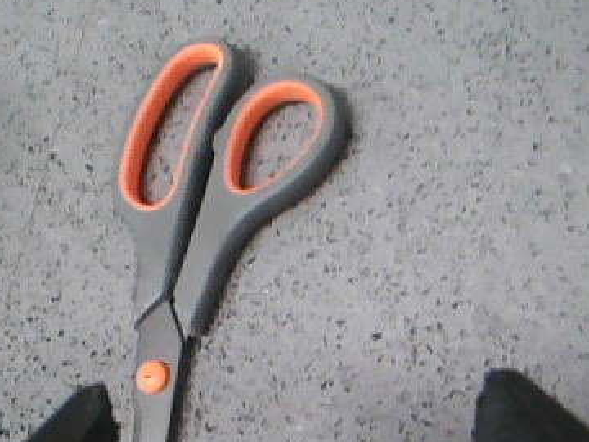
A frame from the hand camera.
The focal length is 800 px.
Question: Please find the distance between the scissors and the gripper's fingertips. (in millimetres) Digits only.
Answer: 151

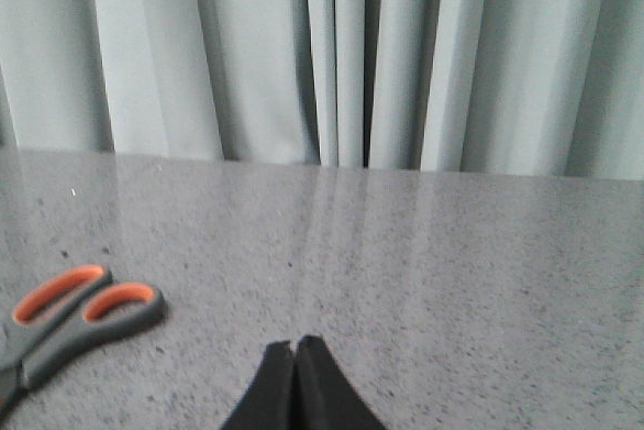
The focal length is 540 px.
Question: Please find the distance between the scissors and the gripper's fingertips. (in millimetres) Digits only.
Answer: 214

